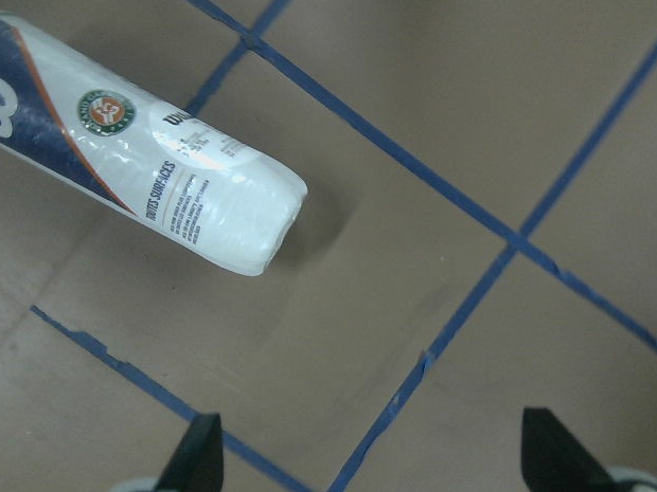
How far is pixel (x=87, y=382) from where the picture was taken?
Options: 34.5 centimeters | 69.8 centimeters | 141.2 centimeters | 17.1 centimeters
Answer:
34.5 centimeters
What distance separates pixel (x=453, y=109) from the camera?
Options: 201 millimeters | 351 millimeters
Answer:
351 millimeters
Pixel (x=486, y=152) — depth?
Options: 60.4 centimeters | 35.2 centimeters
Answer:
35.2 centimeters
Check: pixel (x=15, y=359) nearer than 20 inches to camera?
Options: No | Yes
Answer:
Yes
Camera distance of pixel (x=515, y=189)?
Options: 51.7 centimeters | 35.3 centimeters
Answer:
35.3 centimeters
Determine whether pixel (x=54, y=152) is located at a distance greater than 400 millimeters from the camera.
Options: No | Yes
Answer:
No
